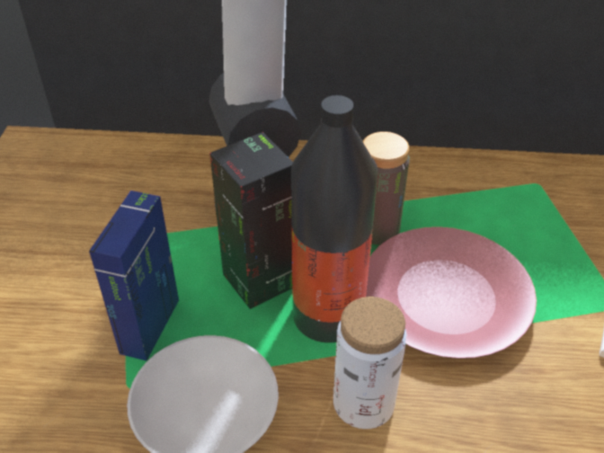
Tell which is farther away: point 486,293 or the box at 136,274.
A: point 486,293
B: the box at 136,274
A
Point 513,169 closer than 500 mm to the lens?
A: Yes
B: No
B
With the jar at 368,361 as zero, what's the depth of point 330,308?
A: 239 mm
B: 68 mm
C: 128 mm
C
